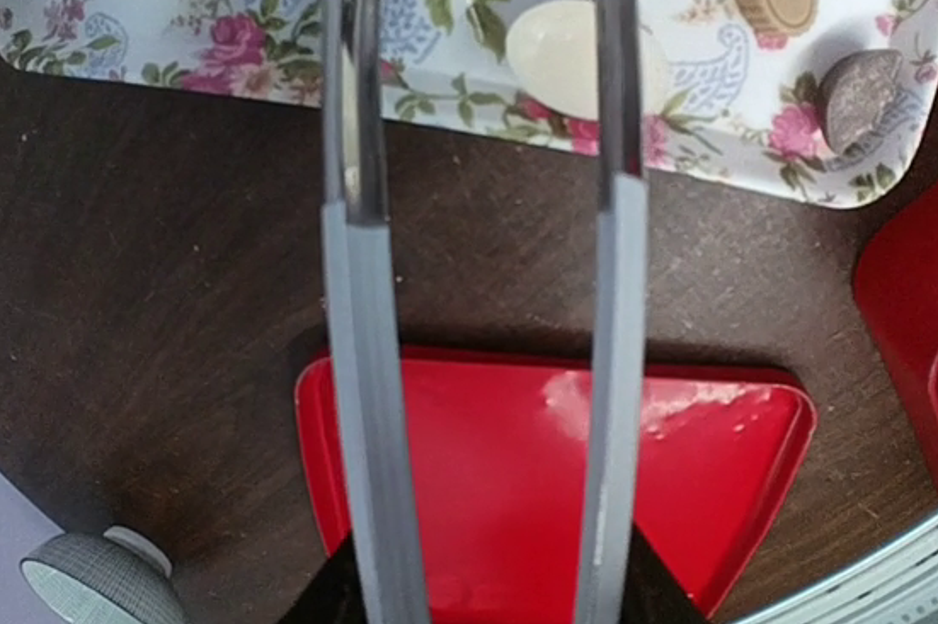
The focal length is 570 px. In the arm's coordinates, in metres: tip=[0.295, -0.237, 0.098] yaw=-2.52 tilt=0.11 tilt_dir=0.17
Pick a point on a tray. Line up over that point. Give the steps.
Tray: at (82, 16)
Where the gripper would land: (524, 300)
Error right in the picture ~ -0.144 m
Error up in the picture ~ 0.097 m
Picture right, in the arm's axes = (cos(yaw), sin(yaw)) = (cos(-2.52), sin(-2.52)) = (-0.813, -0.582)
Picture up, in the arm's axes = (-sin(yaw), cos(yaw)) = (0.582, -0.813)
Move = error right * picture right + error up * picture up = -0.144 * (-0.813, -0.582) + 0.097 * (0.582, -0.813) = (0.174, 0.005) m
Target = tip + move = (0.295, -0.237) + (0.174, 0.005) = (0.469, -0.232) m
Distance to move = sqrt(0.174**2 + 0.005**2) = 0.174 m
Lined up to begin with (within 0.02 m)? 0.174 >= 0.02, so no
